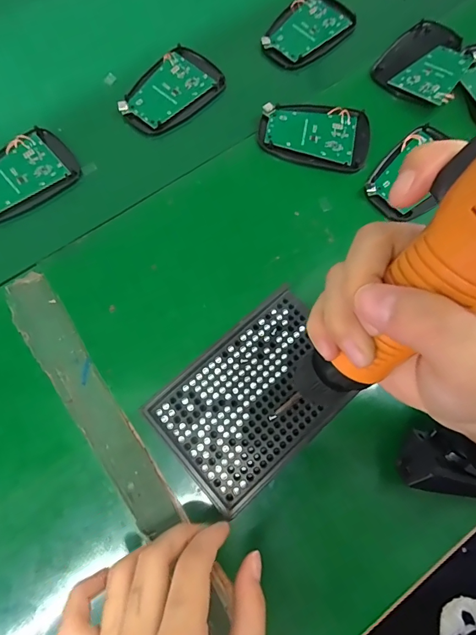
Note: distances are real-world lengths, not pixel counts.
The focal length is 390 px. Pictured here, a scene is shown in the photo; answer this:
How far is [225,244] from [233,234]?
0.010 m

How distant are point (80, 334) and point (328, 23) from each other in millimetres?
379

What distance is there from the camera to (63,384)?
287mm

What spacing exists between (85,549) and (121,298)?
174 millimetres

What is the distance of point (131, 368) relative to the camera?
0.970ft

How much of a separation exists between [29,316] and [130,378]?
93mm

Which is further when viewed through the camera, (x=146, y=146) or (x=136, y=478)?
(x=146, y=146)

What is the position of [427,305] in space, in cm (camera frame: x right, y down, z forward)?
(6.0, -0.4, 12.4)

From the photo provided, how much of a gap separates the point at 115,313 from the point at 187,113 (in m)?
0.201

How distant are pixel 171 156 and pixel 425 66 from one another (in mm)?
252

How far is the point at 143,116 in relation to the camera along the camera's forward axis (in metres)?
0.353

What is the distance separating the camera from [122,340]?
301 mm

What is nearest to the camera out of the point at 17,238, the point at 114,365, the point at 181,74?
the point at 114,365

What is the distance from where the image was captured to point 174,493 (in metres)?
0.268

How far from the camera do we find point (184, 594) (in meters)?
0.173

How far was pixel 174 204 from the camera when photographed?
32.6 cm

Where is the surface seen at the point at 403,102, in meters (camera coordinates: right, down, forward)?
(0.150, -0.195, 0.357)

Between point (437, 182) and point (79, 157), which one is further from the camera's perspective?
point (79, 157)

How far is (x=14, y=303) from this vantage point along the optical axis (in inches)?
12.01

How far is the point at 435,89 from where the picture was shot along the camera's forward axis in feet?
1.151

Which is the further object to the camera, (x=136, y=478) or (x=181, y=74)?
(x=181, y=74)

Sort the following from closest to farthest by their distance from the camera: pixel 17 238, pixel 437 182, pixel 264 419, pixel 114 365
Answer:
pixel 437 182 → pixel 264 419 → pixel 114 365 → pixel 17 238

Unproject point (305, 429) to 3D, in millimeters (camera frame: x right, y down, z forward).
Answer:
(46, 76, 266)
